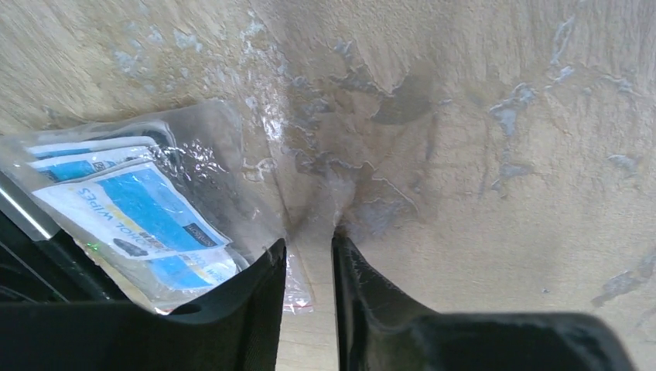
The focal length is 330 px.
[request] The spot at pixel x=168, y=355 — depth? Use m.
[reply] Around 0.043m.
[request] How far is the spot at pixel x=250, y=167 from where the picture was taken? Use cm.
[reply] Around 12.8cm.
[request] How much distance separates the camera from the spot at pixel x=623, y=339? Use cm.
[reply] Around 18.0cm.
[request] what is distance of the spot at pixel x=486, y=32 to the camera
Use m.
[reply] Around 0.093m.
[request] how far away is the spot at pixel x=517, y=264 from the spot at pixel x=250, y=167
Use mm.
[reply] Around 125mm.
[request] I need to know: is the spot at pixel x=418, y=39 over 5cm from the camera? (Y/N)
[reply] Y.
